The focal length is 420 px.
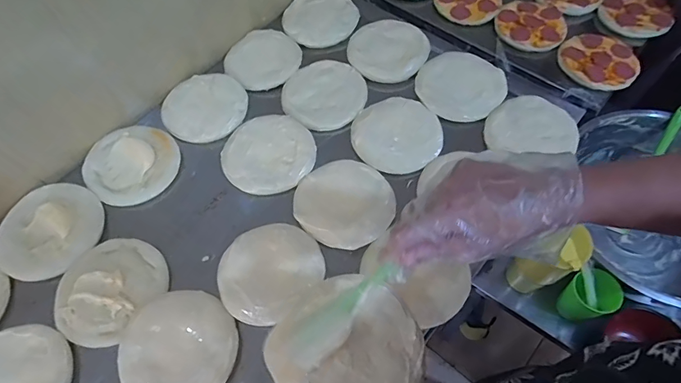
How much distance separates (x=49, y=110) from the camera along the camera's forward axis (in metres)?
0.64

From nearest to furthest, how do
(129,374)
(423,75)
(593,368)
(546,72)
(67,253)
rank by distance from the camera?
(593,368), (129,374), (67,253), (423,75), (546,72)

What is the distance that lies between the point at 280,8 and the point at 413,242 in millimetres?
707

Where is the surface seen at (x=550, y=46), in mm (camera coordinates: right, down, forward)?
(439, -303, 877)

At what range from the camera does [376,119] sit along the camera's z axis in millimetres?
694

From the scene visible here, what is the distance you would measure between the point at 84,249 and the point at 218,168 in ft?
0.75

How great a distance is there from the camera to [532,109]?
68.4cm

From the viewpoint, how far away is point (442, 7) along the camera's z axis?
954 millimetres

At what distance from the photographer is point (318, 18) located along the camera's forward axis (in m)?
0.84

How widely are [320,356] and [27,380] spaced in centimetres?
41.6

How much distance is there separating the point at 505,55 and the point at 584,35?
17.1 centimetres

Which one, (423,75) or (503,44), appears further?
(503,44)

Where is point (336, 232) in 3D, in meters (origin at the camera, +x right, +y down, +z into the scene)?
(-0.005, 0.060, 0.609)

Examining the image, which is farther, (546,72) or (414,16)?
(414,16)

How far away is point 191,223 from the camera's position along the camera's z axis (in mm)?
657

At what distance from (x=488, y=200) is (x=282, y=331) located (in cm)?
21.0

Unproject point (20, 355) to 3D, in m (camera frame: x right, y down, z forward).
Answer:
(-0.406, 0.209, 0.537)

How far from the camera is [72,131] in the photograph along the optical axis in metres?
0.68

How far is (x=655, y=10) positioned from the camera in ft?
2.95

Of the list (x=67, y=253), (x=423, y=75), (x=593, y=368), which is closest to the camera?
(x=593, y=368)

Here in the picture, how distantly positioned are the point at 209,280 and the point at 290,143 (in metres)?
0.25

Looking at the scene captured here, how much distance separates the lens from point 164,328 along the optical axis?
0.55 metres

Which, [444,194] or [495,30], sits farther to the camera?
[495,30]
